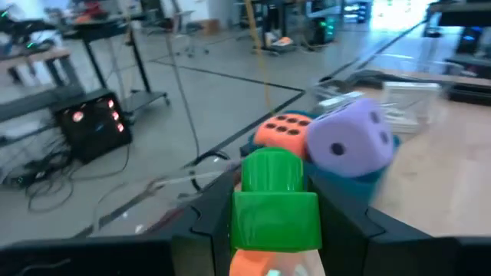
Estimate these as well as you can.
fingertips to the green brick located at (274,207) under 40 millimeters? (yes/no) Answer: Yes.
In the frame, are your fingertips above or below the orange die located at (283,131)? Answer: Below.
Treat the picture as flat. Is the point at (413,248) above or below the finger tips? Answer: Below.
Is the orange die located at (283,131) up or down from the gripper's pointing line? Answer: down
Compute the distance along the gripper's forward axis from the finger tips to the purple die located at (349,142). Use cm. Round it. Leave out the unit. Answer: 17
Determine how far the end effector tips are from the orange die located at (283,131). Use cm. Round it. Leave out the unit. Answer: 26
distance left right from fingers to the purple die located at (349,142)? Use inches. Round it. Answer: 4 to the right
